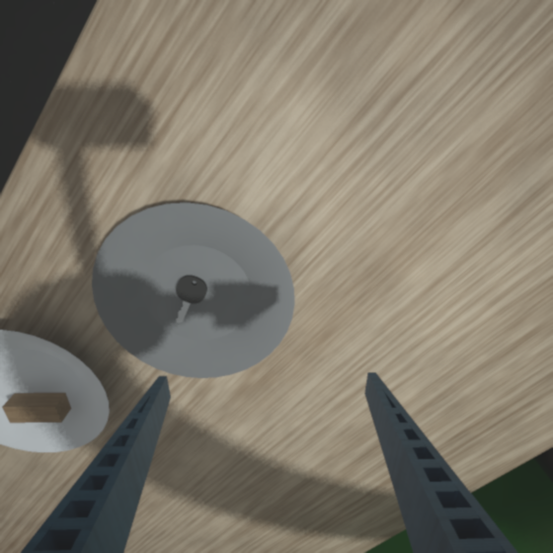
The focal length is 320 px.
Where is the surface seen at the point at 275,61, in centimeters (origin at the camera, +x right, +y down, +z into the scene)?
(-0.1, -13.5, 20.3)

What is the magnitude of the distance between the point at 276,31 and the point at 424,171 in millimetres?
134

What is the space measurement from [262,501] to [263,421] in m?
0.141

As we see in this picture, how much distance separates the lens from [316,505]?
409 mm

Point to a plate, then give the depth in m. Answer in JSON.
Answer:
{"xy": [229, 304], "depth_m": 0.274}

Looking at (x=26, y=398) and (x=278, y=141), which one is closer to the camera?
(x=278, y=141)

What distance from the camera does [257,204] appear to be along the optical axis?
0.792ft

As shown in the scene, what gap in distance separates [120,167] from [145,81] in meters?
0.058

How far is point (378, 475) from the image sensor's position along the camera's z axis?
386 millimetres

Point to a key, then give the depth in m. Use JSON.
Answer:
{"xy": [190, 293], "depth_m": 0.265}

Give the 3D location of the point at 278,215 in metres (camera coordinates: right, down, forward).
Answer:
(0.002, -0.046, 0.245)

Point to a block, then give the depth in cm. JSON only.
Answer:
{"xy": [37, 407], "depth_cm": 29.7}

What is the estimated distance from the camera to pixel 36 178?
23.0 cm

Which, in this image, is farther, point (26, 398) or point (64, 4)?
point (64, 4)

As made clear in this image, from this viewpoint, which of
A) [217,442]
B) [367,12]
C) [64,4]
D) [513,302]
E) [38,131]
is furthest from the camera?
[64,4]

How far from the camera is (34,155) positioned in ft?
0.733

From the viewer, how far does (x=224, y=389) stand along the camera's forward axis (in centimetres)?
32.1

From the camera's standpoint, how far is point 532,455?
37.5cm

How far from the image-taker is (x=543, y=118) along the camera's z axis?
0.722 feet

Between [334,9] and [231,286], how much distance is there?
0.196 metres
